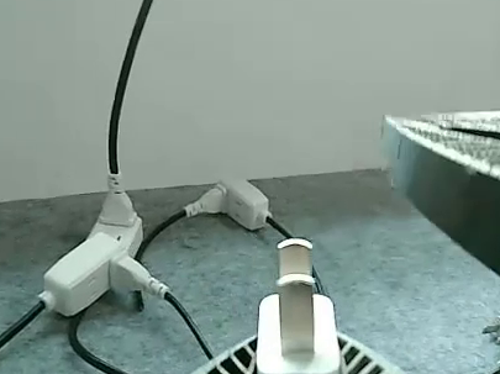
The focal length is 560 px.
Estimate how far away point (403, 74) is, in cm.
57.3
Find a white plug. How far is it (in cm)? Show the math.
Location: (296, 328)
Edge pixels: (257, 361), (338, 361)
Size in the image = 338 - 257 = 81 px
True size: about 1.7 cm
Depth = focal length * true size / size in the image = 560 * 1.7 / 81 = 11.8 cm
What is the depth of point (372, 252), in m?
0.453
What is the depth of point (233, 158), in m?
0.517
